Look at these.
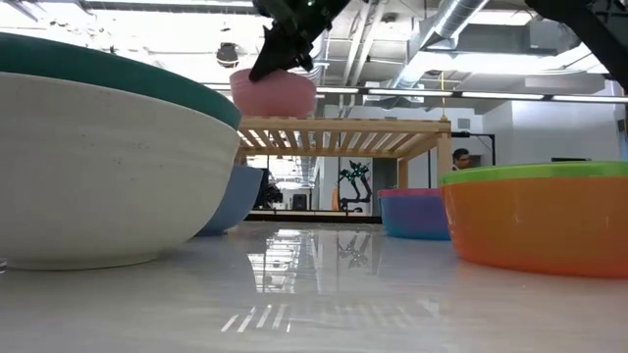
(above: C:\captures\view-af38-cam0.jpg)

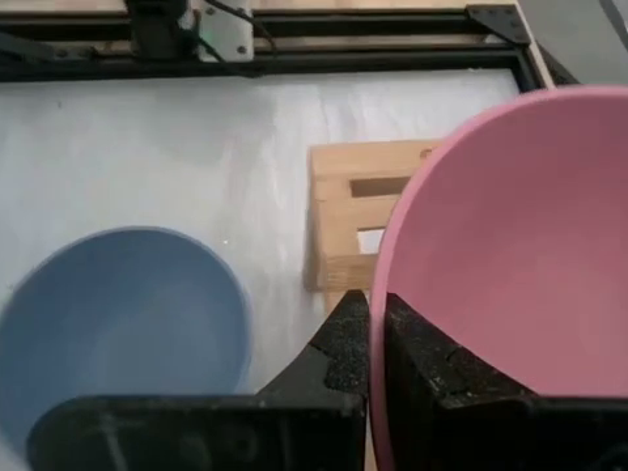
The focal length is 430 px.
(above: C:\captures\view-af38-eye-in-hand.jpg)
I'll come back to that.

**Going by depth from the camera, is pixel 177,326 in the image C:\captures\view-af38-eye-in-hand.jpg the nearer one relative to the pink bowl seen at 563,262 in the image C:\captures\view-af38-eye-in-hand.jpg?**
nope

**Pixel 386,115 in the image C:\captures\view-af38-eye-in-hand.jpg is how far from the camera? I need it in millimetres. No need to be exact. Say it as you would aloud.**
four hundred fifty-six millimetres

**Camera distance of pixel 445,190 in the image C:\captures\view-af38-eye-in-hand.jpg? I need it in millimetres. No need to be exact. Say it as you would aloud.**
one hundred twenty-five millimetres

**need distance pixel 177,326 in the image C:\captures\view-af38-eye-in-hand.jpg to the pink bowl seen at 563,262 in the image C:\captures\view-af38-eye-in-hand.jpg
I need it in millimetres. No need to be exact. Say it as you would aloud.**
two hundred eighty-two millimetres

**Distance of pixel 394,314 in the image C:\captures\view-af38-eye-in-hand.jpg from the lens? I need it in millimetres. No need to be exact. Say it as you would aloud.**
eighty-seven millimetres

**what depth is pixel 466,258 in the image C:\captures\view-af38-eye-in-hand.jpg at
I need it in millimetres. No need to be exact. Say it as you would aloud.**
one hundred forty-five millimetres

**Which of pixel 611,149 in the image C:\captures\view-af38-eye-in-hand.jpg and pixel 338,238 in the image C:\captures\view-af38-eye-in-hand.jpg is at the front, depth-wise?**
pixel 611,149 in the image C:\captures\view-af38-eye-in-hand.jpg

